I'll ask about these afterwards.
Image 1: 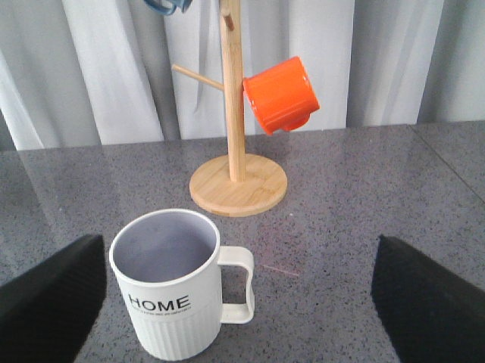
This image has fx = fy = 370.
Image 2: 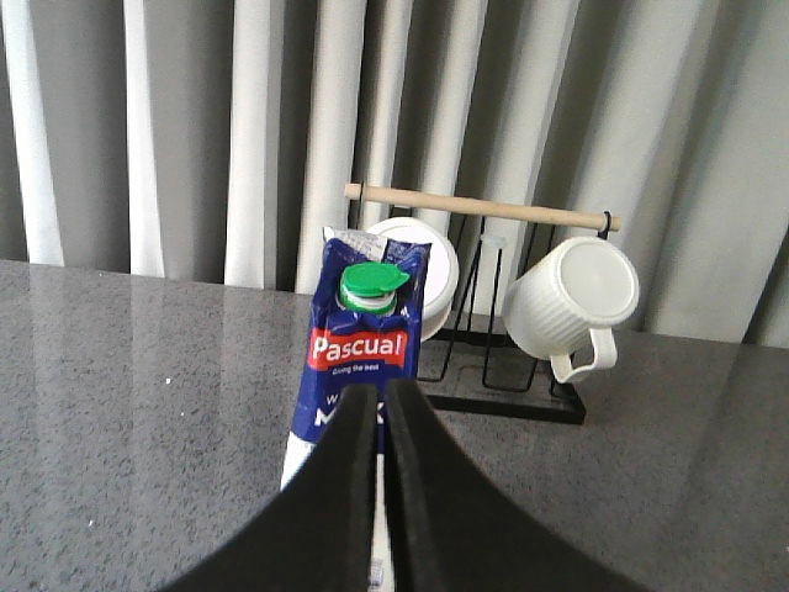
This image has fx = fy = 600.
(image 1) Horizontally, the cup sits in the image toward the left.
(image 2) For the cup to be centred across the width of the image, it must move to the left.
